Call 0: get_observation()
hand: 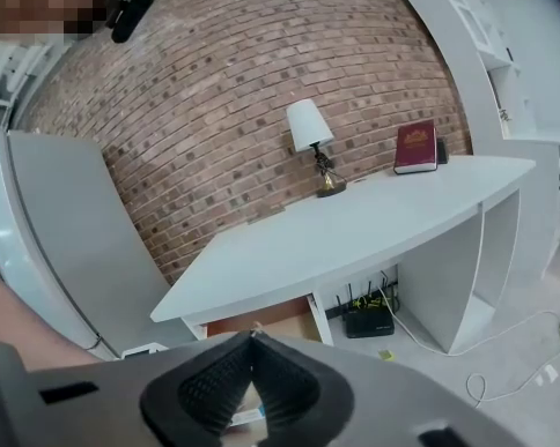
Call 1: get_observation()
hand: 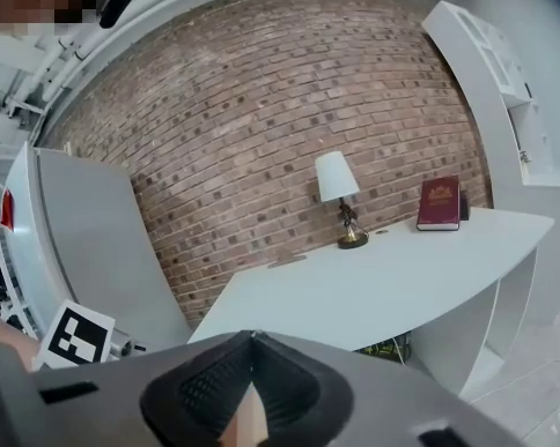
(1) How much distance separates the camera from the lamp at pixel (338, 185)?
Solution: About 65.4 cm
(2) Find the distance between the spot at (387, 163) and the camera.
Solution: About 81.9 cm
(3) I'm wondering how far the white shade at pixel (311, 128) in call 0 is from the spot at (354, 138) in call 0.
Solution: About 31.7 cm
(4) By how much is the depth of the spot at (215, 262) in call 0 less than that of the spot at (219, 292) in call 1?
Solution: 40.5 cm
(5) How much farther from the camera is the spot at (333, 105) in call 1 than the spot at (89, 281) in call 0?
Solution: 42.0 cm
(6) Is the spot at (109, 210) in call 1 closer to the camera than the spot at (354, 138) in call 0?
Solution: Yes
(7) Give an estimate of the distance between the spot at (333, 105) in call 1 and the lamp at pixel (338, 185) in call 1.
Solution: About 45.7 cm
